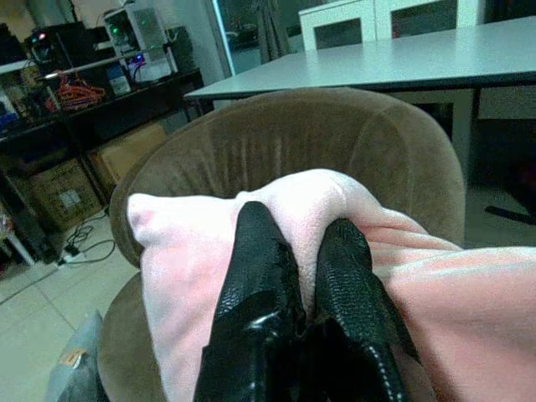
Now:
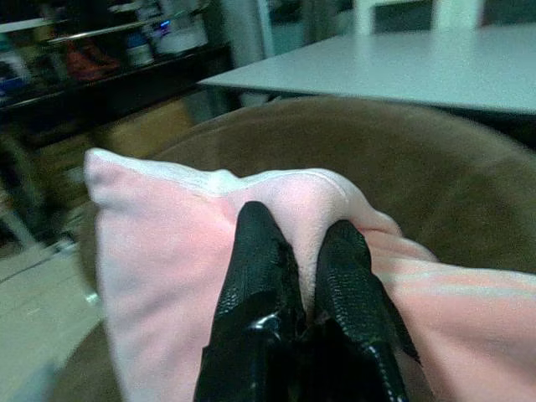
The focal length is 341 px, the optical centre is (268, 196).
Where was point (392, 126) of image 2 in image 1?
[328, 99]
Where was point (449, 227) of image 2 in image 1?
[365, 149]
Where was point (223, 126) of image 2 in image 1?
[212, 119]
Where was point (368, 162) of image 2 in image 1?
[316, 124]
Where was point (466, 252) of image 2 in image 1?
[375, 159]
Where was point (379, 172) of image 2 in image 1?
[323, 128]
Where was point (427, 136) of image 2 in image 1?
[349, 101]
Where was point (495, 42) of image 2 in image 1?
[400, 46]
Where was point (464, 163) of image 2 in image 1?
[370, 112]
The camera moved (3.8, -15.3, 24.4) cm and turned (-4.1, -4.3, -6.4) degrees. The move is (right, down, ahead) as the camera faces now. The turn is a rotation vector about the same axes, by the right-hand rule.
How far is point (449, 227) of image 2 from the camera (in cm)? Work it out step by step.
In image 1: (365, 149)
Lens distortion: small
With the camera's turn undone = (365, 149) rotated by (4.1, 4.3, 6.4) degrees = (401, 135)
Parallax in y = 135 - 227 = -92 px
Pixels from centre = 135 - 196 = -61 px
Depth = (focal length * move down - pixels from centre * move ahead) / parallax = (341 * (-15.3) - (-61) * 24.4) / (-92) = (-5217.3 - (-1488.4)) / (-92) = -3728.9 / (-92) = 40.5 cm
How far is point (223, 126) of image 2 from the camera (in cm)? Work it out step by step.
In image 1: (212, 119)
Lens distortion: small
With the camera's turn undone = (212, 119) rotated by (4.1, 4.3, 6.4) degrees = (247, 89)
Parallax in y = 89 - 126 = -37 px
Pixels from centre = 89 - 196 = -107 px
Depth = (focal length * move down - pixels from centre * move ahead) / parallax = (341 * (-15.3) - (-107) * 24.4) / (-37) = (-5217.3 - (-2610.8)) / (-37) = -2606.5 / (-37) = 70.4 cm
